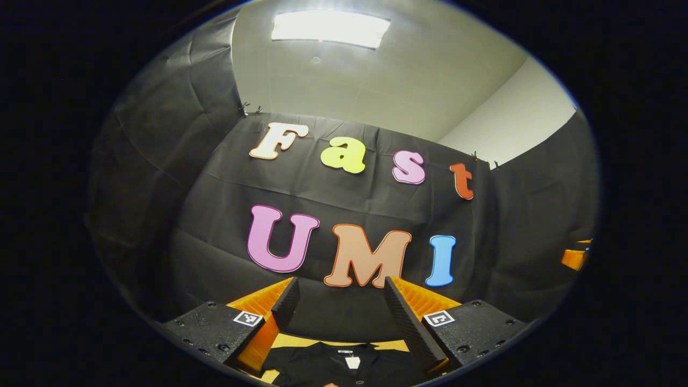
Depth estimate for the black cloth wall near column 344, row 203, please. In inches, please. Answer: Roughly 26.2 in from the viewpoint.
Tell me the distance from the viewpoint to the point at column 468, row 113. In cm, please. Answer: Approximately 113.5 cm.
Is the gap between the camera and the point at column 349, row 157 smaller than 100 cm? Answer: Yes.
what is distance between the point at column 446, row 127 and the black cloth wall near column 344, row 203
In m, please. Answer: I'd say 1.531 m.
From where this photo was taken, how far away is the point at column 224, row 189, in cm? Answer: Roughly 65.5 cm.
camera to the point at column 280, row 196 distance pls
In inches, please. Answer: Approximately 26.7 in.
